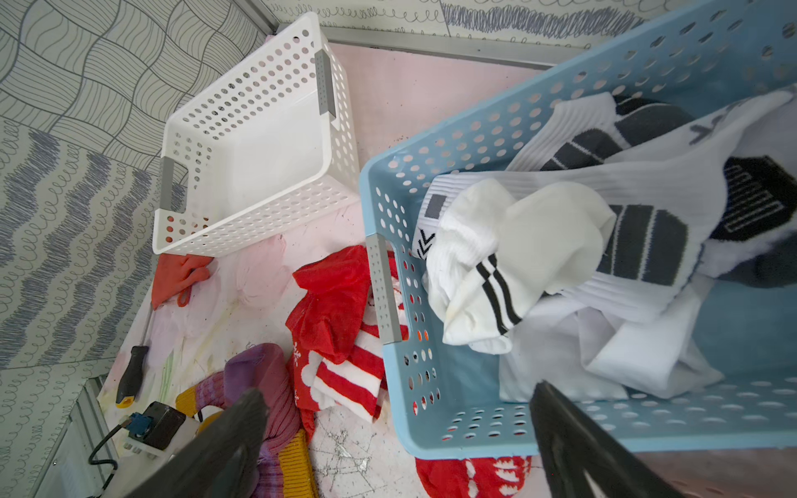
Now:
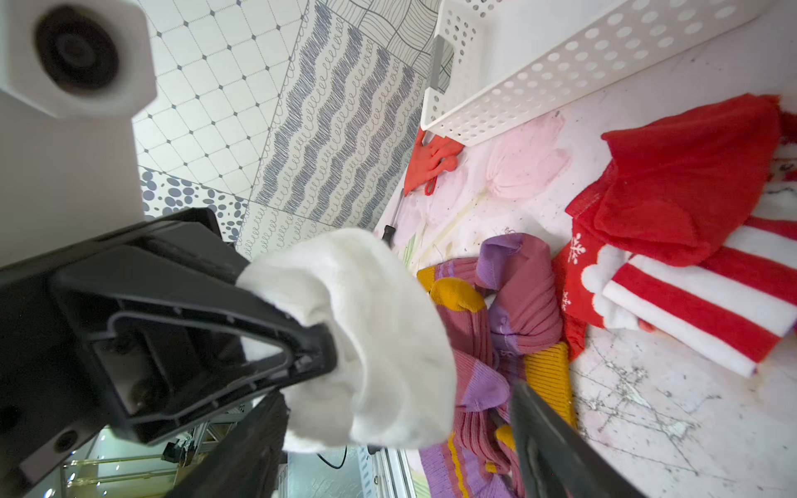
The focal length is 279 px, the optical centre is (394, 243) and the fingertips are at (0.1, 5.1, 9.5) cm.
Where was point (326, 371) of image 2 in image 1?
out of view
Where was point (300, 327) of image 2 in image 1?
out of view
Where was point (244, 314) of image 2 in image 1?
out of view
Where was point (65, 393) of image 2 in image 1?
out of view
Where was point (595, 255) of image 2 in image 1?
[306, 357]
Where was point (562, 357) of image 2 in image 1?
[301, 442]
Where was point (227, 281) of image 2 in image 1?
out of view
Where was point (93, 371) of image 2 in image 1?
out of view
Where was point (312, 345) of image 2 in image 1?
out of view
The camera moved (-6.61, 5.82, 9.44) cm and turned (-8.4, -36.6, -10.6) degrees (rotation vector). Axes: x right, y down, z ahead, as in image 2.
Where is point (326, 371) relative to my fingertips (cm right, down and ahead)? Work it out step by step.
In image 1: out of view, so can't triangulate
Estimated depth ≈ 8.8 cm
Right of the camera ≈ -2.2 cm
Down from the camera ≈ 3.8 cm
From the fingertips = (right, down, depth) − fingertips = (-2.2, 3.8, 8.8) − (0.1, 5.1, 9.5) = (-2.3, -1.3, -0.7) cm
Between the fingers? maybe
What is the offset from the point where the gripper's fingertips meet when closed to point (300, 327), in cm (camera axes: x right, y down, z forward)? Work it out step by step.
In image 1: out of view, so can't triangulate
Estimated depth ≈ 8.7 cm
Right of the camera ≈ -2.9 cm
Down from the camera ≈ 2.4 cm
From the fingertips = (right, down, depth) − fingertips = (-2.9, 2.4, 8.7) − (0.1, 5.1, 9.5) = (-3.0, -2.7, -0.8) cm
Between the fingers? no
